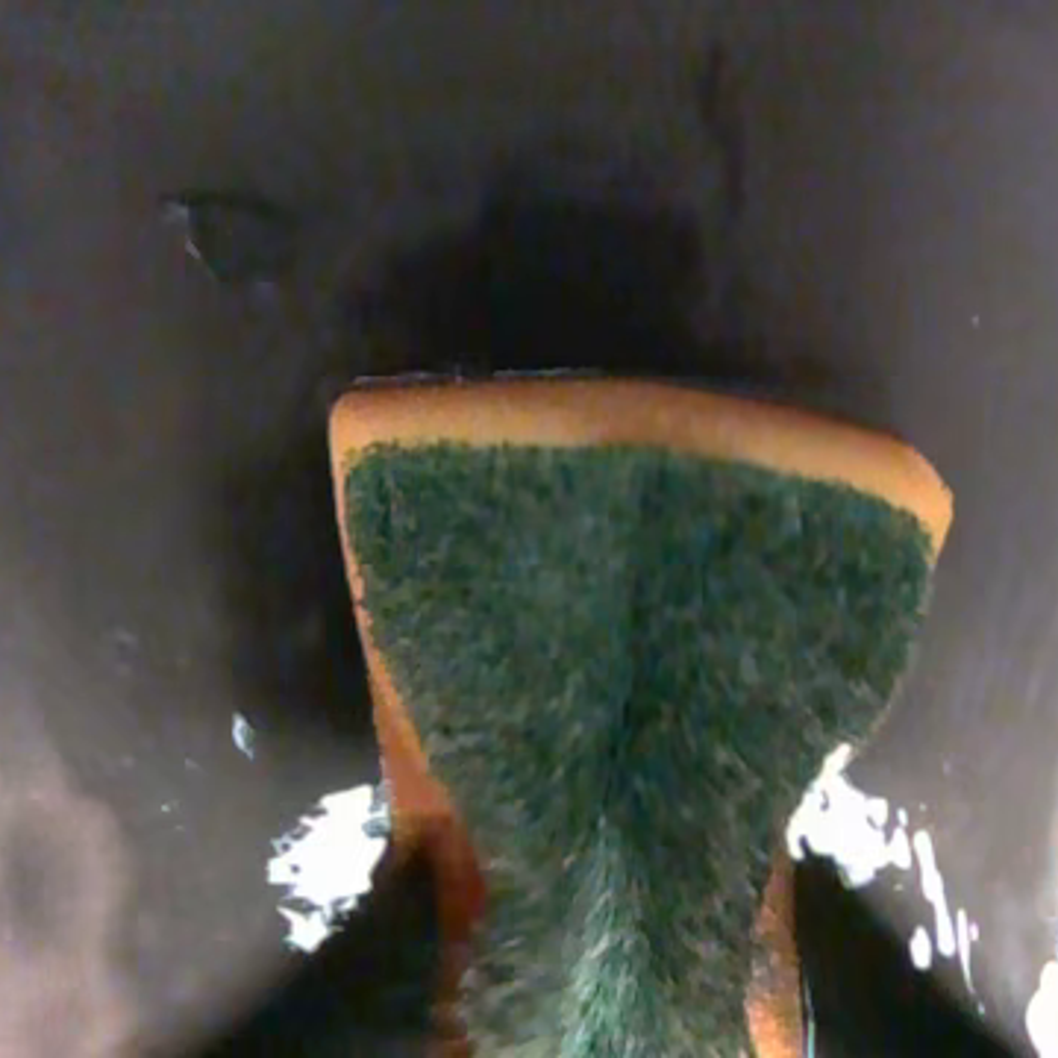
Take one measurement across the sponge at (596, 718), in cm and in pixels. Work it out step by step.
Physical size: about 4.4 cm
Endpoints: (377, 718), (877, 718)
Size in the image = 877 - 377 = 500 px
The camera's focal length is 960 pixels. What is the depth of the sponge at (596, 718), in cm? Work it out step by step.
Depth = focal length * physical size / size in the image = 960 * 4.4 / 500 = 8.4 cm
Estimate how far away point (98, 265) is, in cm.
9.4
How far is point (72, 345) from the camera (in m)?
0.095
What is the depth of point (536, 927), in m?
0.084
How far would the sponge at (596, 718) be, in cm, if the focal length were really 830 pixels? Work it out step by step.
Depth = focal length * physical size / size in the image = 830 * 4.4 / 500 = 7.3 cm
